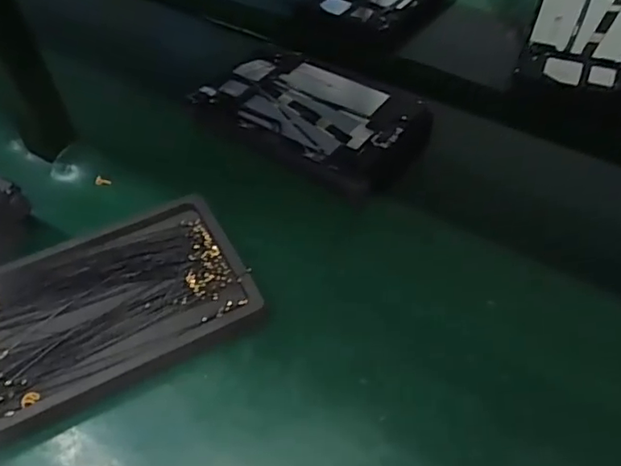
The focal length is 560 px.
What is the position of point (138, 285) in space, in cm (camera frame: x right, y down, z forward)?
(-14.8, 4.6, 48.6)

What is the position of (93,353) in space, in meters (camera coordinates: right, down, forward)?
(-0.172, 0.097, 0.446)

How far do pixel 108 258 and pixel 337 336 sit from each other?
0.218m

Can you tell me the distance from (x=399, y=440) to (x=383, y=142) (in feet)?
1.036

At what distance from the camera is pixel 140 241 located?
1.708 feet

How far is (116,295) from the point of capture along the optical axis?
0.480 m

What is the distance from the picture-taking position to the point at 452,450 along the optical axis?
0.392m

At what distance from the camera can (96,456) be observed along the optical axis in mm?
399

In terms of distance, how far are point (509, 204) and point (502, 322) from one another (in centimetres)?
28.4

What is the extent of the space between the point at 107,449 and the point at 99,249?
188 millimetres

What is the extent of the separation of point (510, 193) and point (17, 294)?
567 mm

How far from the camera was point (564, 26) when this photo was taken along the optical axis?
0.707m

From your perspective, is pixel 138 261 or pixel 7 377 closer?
pixel 7 377

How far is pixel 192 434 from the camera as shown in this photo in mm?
407

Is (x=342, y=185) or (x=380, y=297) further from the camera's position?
(x=342, y=185)

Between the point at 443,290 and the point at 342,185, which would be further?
the point at 342,185

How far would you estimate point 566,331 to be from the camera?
0.438 metres

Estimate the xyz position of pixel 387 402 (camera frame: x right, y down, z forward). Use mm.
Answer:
(60, 132, 423)

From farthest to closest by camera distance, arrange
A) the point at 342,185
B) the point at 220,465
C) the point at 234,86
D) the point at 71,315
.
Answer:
the point at 234,86
the point at 342,185
the point at 71,315
the point at 220,465

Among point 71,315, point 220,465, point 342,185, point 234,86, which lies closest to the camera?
point 220,465

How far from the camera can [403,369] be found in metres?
0.442

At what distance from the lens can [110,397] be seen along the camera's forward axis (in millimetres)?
426

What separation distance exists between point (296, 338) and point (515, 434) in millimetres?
185
